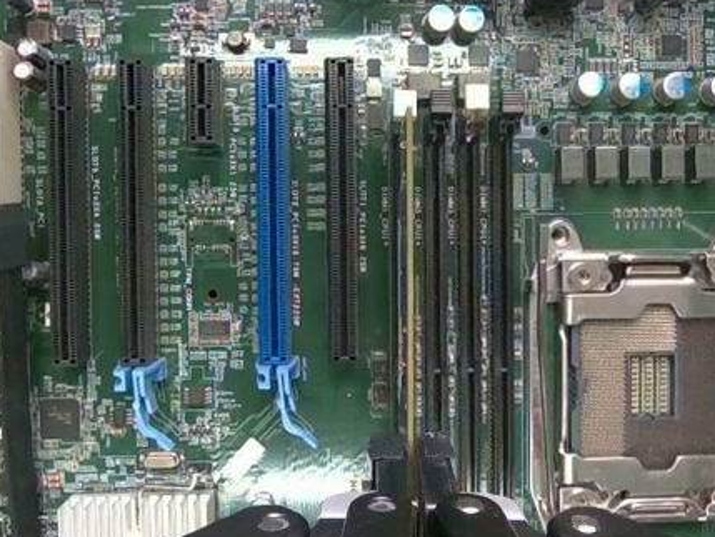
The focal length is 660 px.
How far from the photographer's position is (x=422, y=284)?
0.660 ft

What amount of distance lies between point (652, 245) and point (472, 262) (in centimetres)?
5.7

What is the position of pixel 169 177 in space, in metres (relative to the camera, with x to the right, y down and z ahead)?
(-0.057, -0.028, 0.200)

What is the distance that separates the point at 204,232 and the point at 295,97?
0.164ft

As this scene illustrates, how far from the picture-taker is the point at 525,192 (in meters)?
0.202

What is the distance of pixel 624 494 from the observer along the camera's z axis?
20.4 cm

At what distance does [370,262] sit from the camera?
0.663 ft

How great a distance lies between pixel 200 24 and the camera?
197mm

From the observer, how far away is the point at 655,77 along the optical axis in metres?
0.200

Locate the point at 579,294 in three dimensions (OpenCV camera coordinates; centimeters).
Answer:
(6.7, 0.8, 19.9)

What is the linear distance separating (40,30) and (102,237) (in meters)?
0.065

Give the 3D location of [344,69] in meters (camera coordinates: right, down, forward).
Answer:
(-0.004, -0.059, 0.192)

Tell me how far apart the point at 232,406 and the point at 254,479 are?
0.93 inches

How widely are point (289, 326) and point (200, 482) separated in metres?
0.056

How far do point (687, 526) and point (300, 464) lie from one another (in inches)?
4.88

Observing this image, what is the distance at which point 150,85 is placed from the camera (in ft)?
0.642

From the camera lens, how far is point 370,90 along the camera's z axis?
0.199 metres

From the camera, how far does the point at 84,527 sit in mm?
197
